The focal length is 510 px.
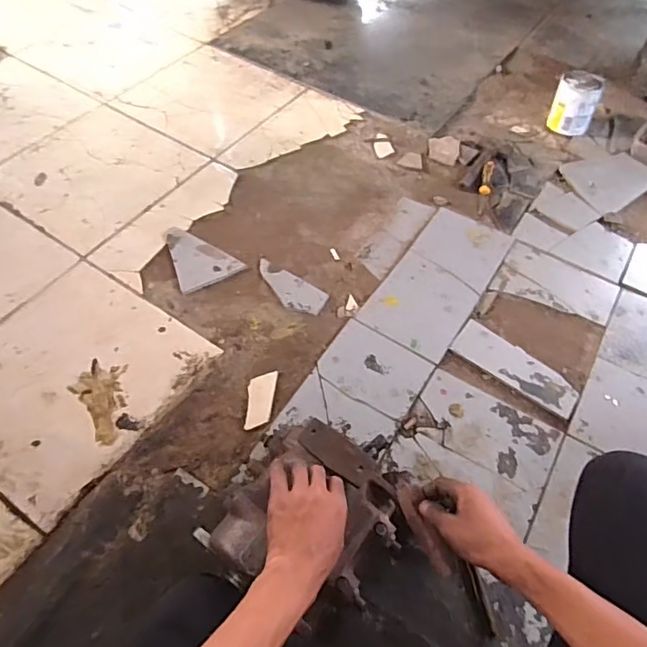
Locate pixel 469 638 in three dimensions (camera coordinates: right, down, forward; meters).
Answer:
(0.206, 0.443, 0.707)

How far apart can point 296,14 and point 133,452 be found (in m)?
1.512

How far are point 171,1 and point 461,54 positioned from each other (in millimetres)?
996

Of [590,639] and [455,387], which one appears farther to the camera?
[455,387]

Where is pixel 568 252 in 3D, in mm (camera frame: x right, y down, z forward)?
(545, -158, 1098)

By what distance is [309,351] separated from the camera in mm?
969

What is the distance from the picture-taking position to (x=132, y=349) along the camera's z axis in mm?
985

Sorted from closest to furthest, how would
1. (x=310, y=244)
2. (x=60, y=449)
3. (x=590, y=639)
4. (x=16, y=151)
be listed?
(x=590, y=639) < (x=60, y=449) < (x=310, y=244) < (x=16, y=151)

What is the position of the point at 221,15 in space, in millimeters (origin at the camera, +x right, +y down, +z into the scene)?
(-338, -1025, 1704)

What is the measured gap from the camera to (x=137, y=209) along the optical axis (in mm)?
1193

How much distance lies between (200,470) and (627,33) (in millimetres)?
1823

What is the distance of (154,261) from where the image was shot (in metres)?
1.101

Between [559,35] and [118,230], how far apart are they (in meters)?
1.537

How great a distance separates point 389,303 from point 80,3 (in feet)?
5.151

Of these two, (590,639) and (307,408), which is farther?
(307,408)

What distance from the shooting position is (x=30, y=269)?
108.5 centimetres

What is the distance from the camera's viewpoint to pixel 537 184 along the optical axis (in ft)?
4.068

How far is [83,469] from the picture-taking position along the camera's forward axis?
857 millimetres

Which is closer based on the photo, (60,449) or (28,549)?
(28,549)

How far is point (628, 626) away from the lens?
0.401 m

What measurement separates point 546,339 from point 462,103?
32.18 inches

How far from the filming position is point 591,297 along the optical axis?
40.73 inches

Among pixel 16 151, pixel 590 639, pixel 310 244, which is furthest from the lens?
pixel 16 151
